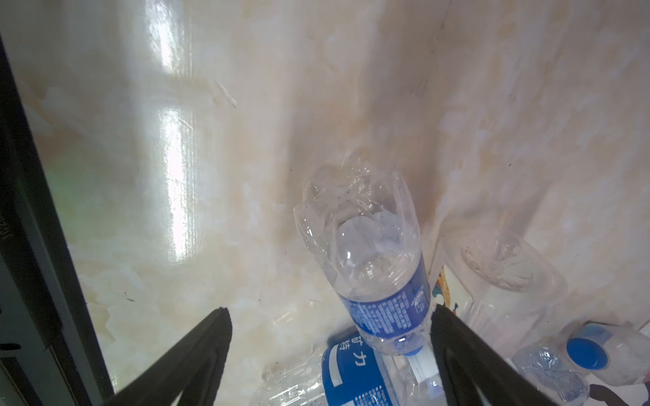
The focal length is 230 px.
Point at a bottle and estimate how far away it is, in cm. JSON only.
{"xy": [387, 286], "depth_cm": 10.8}
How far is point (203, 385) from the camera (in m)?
0.079
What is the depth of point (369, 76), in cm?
12.2
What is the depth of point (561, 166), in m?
0.177
